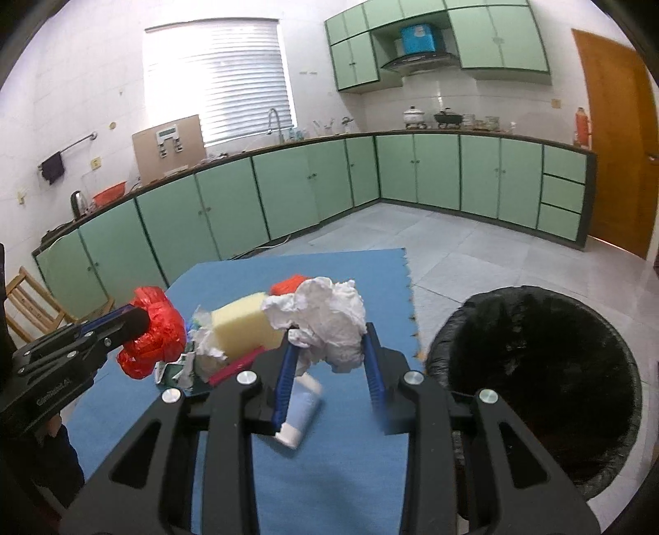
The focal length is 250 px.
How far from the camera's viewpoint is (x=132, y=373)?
14.0cm

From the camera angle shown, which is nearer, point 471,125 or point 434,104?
point 471,125

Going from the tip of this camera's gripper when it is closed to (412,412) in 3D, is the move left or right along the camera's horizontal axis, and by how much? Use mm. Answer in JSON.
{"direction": "right", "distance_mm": 24}

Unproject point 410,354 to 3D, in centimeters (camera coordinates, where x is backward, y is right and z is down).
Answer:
(-29.1, 9.8, 10.6)

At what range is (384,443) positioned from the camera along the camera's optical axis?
7.83 inches

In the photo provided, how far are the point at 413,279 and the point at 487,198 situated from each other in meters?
1.11

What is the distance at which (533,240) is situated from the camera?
144.6 centimetres

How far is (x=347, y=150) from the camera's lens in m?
2.12

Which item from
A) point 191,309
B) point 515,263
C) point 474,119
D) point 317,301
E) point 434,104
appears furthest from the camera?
point 434,104

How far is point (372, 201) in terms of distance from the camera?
2545mm

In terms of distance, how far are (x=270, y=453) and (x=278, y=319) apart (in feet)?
0.62

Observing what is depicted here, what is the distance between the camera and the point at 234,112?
180.6 centimetres

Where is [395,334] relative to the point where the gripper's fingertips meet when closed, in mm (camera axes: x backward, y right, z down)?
(-198, 85, 51)

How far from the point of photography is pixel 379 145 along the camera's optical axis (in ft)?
7.49

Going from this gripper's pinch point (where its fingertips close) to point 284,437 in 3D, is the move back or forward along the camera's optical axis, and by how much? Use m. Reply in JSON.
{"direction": "forward", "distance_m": 0.071}

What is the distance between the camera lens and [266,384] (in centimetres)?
7.8

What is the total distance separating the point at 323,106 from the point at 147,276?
2.37 metres

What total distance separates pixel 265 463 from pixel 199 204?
163.1cm

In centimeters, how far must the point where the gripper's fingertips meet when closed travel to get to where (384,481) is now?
16.5

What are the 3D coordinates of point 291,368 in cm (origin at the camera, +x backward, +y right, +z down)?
(-9.3, -1.6, 3.9)

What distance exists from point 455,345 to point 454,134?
6.620ft

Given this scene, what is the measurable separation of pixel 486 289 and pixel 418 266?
1.396 feet

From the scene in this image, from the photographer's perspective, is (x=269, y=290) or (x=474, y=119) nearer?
(x=269, y=290)

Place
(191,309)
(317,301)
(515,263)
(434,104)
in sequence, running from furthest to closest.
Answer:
(434,104) → (515,263) → (191,309) → (317,301)

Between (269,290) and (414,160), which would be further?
(414,160)

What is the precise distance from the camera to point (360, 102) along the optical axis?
2633 mm

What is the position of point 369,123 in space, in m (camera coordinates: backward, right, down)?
(-2.758, 0.473, -1.828)
